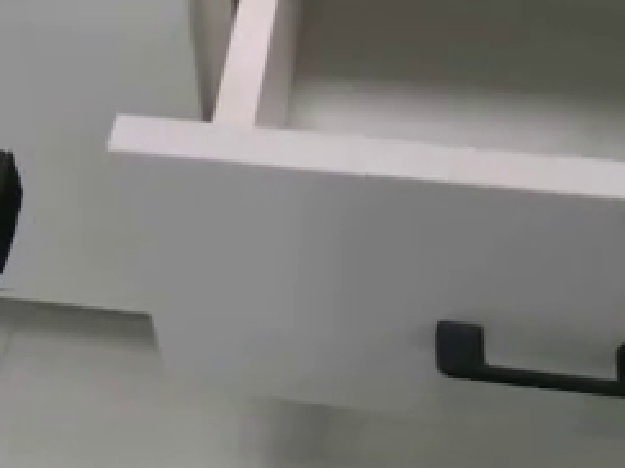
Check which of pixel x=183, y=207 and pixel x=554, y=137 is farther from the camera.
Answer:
Pixel x=554, y=137
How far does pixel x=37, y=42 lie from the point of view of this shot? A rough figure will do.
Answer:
0.42 m
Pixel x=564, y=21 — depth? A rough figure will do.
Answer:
0.64 m
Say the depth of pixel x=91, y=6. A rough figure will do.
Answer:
0.40 m
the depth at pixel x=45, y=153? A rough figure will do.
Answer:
0.49 m
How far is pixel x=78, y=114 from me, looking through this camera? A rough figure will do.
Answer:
0.46 m
